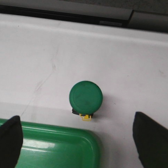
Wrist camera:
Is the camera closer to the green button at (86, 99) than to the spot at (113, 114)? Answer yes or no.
yes
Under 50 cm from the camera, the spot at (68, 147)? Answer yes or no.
yes
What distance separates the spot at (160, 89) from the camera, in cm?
26.5 cm
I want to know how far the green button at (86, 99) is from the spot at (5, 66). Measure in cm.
16.1 cm
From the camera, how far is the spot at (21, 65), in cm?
27.3 cm
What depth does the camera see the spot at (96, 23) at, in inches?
11.6 in
